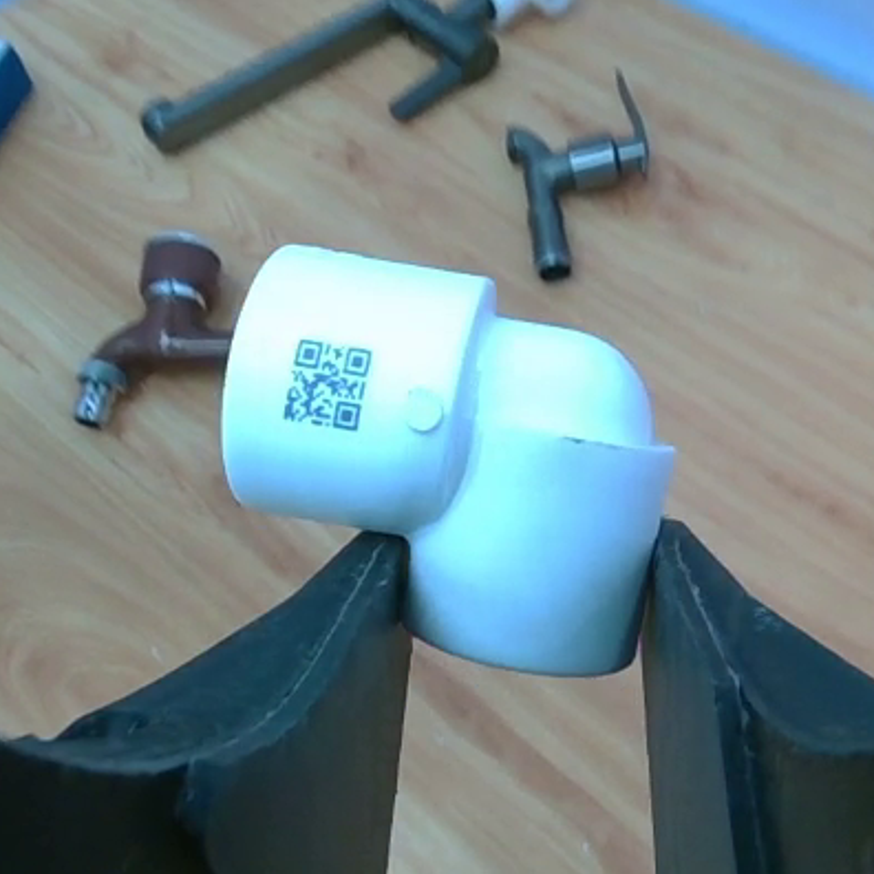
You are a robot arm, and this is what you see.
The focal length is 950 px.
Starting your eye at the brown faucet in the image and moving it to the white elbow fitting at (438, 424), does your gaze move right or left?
right
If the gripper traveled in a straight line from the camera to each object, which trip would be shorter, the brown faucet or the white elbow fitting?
the white elbow fitting
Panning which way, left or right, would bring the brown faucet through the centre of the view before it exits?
left
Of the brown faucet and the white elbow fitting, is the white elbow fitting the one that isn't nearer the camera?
no
